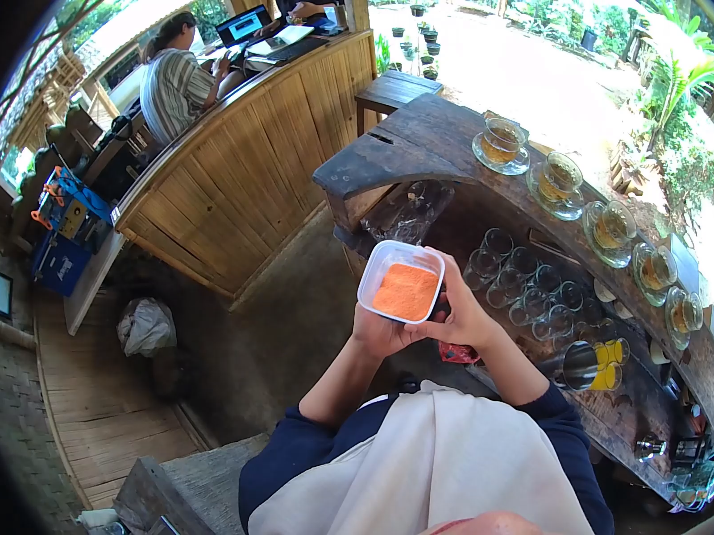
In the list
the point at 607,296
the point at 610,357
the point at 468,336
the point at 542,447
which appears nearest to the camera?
the point at 542,447

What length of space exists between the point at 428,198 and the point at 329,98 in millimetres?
874

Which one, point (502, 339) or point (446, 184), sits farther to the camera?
point (446, 184)

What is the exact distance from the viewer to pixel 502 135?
16.97 inches

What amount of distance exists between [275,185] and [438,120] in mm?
856

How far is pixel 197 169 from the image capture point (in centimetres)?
80.8

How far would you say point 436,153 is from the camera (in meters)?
0.482

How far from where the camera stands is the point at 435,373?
122.2cm

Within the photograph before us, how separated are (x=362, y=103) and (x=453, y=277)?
1035mm

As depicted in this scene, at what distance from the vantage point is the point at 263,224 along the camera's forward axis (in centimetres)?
126.2

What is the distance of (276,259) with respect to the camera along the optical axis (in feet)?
4.941

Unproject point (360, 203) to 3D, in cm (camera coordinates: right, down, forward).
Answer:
(0.6, -12.6, 52.7)

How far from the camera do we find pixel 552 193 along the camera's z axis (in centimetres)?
38.8

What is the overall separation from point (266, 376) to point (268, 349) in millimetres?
147

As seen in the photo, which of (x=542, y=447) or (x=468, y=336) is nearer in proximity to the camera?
(x=542, y=447)

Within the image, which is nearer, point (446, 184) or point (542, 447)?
point (542, 447)

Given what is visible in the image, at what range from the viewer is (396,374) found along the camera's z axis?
4.158 ft

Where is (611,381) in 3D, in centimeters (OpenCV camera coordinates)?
(50.9, 22.9, 33.2)

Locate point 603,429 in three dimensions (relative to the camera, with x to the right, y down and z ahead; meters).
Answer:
(0.550, 0.367, 0.338)

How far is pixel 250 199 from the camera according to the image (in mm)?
1111

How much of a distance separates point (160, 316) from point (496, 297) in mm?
1720

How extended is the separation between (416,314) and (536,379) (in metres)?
0.196

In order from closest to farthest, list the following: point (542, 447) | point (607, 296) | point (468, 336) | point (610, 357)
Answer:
point (542, 447) → point (468, 336) → point (610, 357) → point (607, 296)
